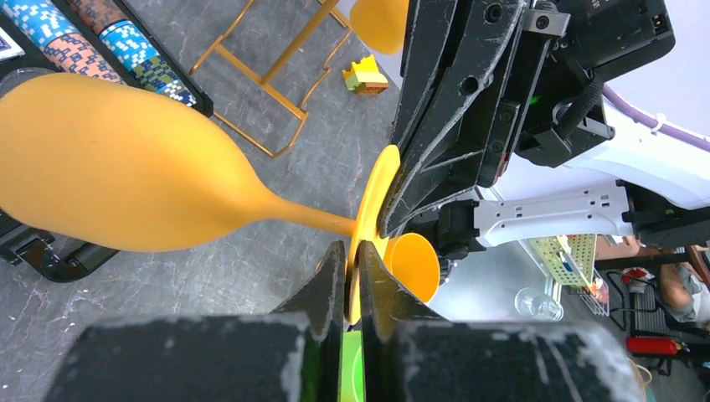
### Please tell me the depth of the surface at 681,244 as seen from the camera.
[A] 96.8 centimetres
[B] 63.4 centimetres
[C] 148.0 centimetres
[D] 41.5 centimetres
D

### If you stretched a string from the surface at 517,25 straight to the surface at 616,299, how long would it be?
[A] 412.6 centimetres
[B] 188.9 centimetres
A

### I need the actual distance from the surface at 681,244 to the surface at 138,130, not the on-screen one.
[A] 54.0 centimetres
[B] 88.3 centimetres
A

